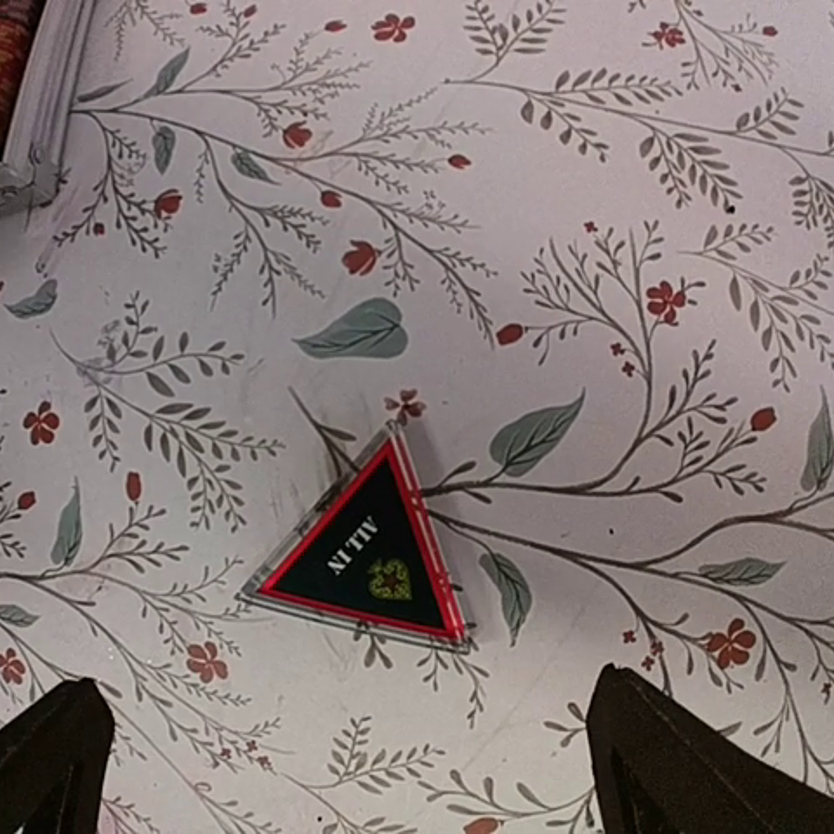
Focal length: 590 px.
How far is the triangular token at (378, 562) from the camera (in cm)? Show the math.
True span: about 5.9 cm
Edges: (315, 507), (467, 640)
Span in pixels = sqrt((467 - 315)^2 + (640 - 507)^2) = 202 px
Distance = focal length * true span / span in pixels = 590 * 5.9 / 202 = 17.2 cm
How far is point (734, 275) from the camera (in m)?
0.16
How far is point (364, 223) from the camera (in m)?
0.18
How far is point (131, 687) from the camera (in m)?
0.18
